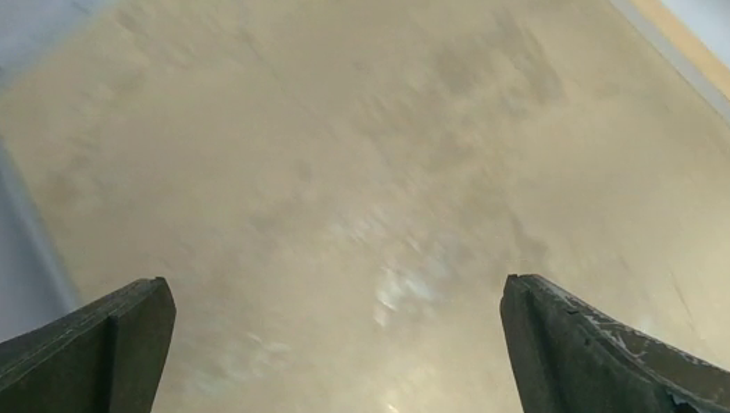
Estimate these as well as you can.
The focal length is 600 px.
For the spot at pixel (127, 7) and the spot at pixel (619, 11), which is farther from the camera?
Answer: the spot at pixel (127, 7)
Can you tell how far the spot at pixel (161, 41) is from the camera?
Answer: 48.5 centimeters
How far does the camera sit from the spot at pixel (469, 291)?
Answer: 40.4 centimeters
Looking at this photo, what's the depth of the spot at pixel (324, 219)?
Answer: 43.2 centimeters
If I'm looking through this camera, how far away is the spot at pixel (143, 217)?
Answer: 46.1 centimeters
